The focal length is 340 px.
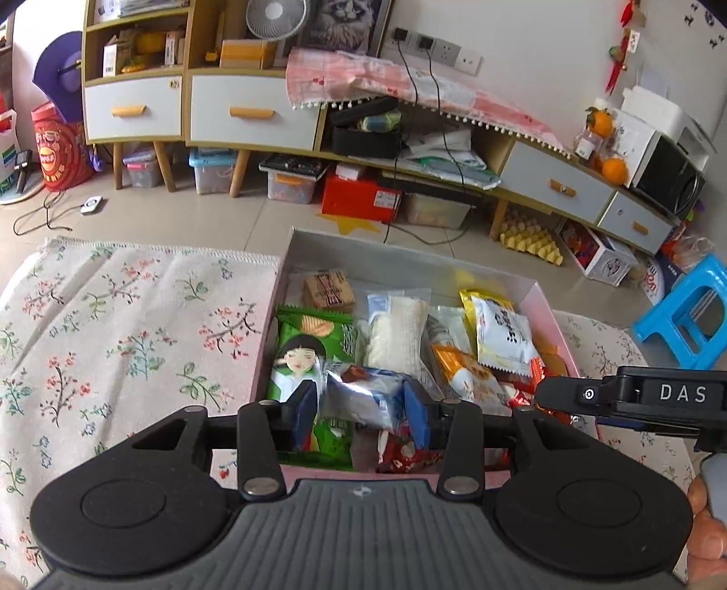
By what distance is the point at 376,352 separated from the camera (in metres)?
0.210

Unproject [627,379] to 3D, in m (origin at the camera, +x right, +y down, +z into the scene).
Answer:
(0.104, 0.028, 0.099)

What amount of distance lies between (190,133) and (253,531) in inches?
39.31

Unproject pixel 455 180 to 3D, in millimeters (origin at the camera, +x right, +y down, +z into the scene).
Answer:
(265, -357, 874)

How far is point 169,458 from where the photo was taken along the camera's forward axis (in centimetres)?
6.3

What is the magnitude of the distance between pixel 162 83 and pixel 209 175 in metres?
0.337

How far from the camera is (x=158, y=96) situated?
2.180 ft

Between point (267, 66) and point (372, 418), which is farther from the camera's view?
point (267, 66)

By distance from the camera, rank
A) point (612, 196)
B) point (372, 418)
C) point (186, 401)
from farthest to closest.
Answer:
point (612, 196)
point (186, 401)
point (372, 418)

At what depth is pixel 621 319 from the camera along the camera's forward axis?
3.318 ft

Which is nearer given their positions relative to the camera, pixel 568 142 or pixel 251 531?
pixel 251 531

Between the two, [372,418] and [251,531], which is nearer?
[251,531]

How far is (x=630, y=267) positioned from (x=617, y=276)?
0.246 ft

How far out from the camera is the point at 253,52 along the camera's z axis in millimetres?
634

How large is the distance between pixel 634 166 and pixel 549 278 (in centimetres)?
54.2

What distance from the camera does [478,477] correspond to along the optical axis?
0.204 feet

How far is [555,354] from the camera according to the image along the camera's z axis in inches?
10.32

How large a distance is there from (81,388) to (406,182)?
35.84 inches

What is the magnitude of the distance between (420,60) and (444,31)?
0.144 metres

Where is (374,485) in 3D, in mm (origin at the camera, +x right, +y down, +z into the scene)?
(3, 35, 61)

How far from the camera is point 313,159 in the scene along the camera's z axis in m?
0.905

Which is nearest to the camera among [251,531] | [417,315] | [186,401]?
[251,531]

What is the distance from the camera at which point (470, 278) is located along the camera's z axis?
0.313 m
